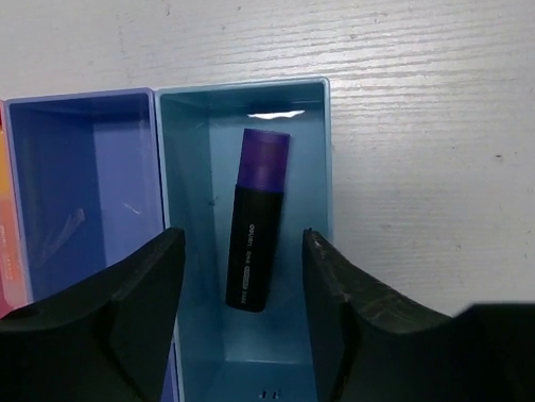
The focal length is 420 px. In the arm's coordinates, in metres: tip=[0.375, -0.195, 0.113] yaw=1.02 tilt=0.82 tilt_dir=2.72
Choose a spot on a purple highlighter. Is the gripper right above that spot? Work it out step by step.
Purple highlighter: pixel (258, 196)
Going straight down, the gripper lands at: (268, 211)
Offset right in the image: about -0.005 m
Offset up in the image: about 0.009 m
Image right, in the arm's axes = (cos(yaw), sin(yaw)) = (cos(1.02), sin(1.02)) = (0.523, 0.852)
Image up, in the arm's axes = (-sin(yaw), cos(yaw)) = (-0.852, 0.523)
Move = offset right * image right + offset up * image up = -0.005 * (0.523, 0.852) + 0.009 * (-0.852, 0.523) = (-0.010, 0.000) m
Target = tip + move = (0.375, -0.195) + (-0.010, 0.000) = (0.365, -0.195) m
Distance to move = sqrt((-0.010)^2 + 0.000^2) = 0.010 m
Lined up (within 0.02 m)? 0.010 < 0.02, so yes
